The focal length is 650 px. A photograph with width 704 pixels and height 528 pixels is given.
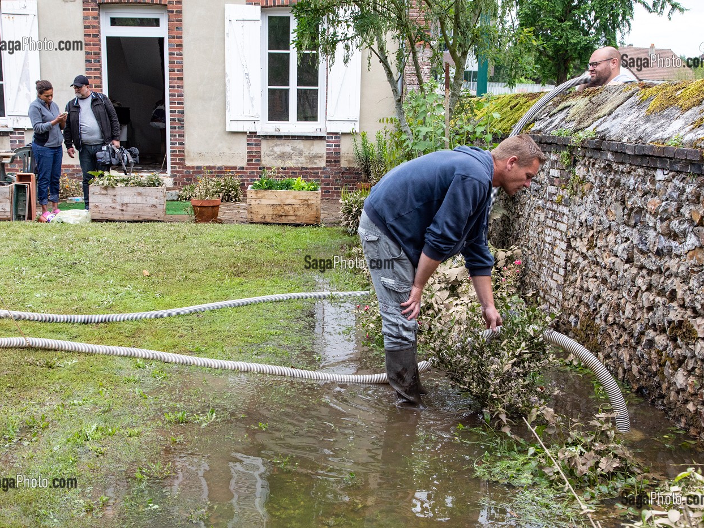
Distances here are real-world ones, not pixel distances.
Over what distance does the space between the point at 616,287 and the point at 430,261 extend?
1.64m

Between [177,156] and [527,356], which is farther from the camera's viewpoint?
[177,156]

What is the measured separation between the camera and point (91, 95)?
33.1ft

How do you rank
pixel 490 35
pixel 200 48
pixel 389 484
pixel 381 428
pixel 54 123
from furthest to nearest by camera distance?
pixel 200 48 > pixel 54 123 > pixel 490 35 > pixel 381 428 > pixel 389 484

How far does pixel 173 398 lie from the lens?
4.06 meters

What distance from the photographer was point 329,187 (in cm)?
1301

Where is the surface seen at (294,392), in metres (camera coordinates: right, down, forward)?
(-0.38, 0.84, 4.28)

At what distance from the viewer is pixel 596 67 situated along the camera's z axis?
6176 mm

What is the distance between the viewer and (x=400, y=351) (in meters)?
3.96

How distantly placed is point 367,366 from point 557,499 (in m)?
1.94

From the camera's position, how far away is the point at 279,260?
7.82m

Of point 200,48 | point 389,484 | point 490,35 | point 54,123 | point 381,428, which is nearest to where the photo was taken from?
point 389,484

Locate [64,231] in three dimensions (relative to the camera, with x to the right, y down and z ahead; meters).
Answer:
(-3.89, -0.44, 8.79)

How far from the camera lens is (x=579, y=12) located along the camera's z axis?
1061 inches

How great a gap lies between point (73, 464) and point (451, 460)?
1901mm

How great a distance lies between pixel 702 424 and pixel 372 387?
6.46 ft

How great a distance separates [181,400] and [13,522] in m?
1.38

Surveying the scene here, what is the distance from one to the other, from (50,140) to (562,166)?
298 inches

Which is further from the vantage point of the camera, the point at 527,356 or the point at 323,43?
the point at 323,43

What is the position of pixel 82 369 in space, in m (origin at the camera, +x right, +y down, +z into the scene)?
(-1.81, 0.71, 4.38)

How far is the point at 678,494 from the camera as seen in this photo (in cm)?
249

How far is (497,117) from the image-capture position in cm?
695

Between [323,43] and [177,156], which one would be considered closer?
[323,43]
